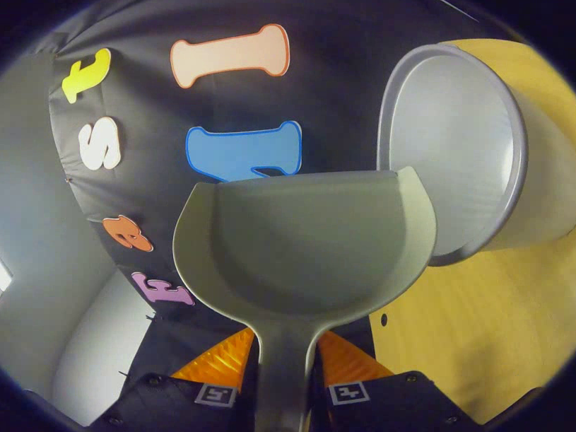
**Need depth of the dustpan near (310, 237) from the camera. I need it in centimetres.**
16.7 centimetres.

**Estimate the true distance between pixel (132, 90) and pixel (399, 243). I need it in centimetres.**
81.7 centimetres or so.

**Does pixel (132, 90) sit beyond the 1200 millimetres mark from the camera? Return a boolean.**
False

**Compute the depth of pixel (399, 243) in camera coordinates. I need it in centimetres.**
Pixel (399, 243) sits about 15.2 centimetres away.

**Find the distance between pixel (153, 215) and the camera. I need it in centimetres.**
I'd say 75.6 centimetres.

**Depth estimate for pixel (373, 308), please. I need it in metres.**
It's roughly 0.117 metres from the lens.

